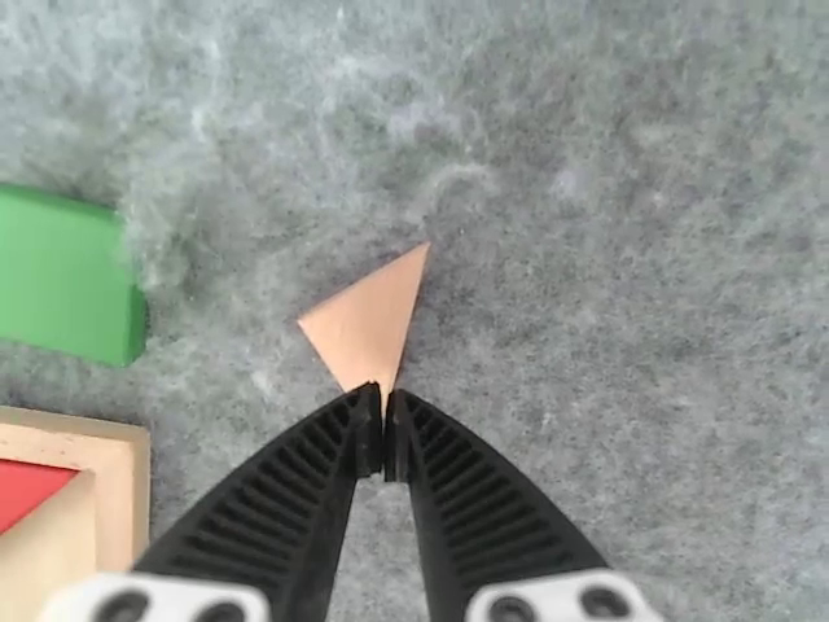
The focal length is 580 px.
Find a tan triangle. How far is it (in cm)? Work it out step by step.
Location: (358, 329)
Endpoints: (318, 304), (407, 327)
Size in the image = sqrt((407 - 318)^2 + (327 - 304)^2) = 92 px
True size: about 2.1 cm
Distance = focal length * true size / size in the image = 580 * 2.1 / 92 = 13.2 cm
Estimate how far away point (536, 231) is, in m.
0.13
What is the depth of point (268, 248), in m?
0.14
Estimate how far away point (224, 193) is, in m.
0.14
